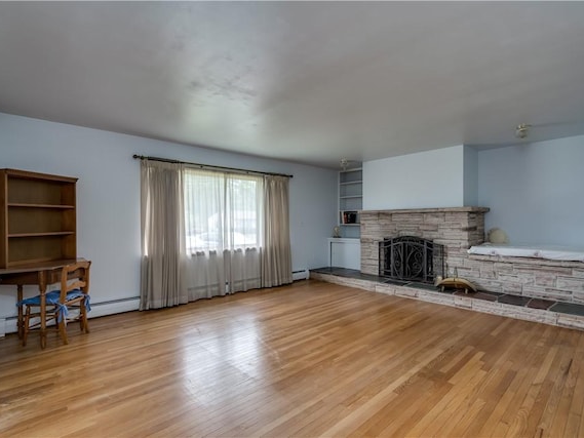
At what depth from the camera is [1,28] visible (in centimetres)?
207

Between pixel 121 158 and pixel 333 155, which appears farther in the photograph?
pixel 333 155

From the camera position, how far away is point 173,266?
4.88 m

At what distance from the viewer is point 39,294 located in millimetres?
3596

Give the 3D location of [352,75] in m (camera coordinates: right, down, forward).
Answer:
(0.51, -1.20, 2.60)

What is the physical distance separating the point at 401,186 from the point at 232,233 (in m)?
3.27

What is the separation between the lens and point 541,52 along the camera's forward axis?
2210mm

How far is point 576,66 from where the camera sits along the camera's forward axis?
2389mm

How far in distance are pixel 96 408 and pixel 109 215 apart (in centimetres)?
284

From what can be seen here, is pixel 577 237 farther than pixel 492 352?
Yes

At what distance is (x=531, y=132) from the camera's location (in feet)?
14.1

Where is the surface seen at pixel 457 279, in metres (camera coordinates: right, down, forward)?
(2.57, 0.94, 4.77)

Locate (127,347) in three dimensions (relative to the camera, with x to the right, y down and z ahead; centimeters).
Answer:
(-167, 131, 331)

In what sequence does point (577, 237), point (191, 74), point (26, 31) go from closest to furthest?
point (26, 31)
point (191, 74)
point (577, 237)

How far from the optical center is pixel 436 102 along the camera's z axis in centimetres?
318

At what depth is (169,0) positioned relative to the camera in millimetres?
1737

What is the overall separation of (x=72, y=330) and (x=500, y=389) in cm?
443

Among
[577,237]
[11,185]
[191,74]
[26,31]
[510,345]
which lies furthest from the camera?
[577,237]

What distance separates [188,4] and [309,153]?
3945 mm

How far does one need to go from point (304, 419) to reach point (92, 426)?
1336 mm

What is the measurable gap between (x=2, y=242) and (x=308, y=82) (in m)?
3.46

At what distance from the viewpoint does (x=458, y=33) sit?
1.99m
